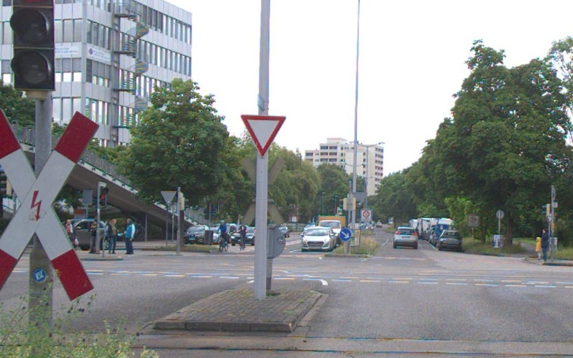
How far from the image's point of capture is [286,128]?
17357mm

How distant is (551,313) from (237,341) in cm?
608

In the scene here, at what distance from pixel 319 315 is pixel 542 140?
50.9 meters

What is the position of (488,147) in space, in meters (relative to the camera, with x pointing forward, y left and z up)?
(63.93, -13.94, 2.09)

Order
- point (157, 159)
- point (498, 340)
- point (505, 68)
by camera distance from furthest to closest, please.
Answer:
1. point (505, 68)
2. point (157, 159)
3. point (498, 340)

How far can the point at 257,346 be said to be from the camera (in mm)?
11892

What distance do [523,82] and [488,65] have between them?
2912 mm

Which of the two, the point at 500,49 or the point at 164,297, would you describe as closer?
the point at 164,297

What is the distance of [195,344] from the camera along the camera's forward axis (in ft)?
40.0

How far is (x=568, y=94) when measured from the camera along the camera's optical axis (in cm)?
6562

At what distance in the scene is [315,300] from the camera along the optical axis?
17.2 m

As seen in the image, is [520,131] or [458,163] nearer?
[520,131]

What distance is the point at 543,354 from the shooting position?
1141 centimetres

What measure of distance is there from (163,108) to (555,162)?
27924mm

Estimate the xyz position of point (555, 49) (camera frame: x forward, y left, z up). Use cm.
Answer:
(6936, -2015, 933)

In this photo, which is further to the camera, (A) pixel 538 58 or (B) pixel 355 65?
(A) pixel 538 58

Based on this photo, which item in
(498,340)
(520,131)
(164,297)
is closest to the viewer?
(498,340)

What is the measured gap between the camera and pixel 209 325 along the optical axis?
45.0 ft

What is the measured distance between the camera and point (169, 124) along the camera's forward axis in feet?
169

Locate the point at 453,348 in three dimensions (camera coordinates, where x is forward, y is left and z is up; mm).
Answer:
(11805, -2126, -2072)

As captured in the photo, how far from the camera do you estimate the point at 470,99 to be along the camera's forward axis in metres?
67.5

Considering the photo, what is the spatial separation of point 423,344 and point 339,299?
19.7ft

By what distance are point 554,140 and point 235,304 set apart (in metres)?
52.4
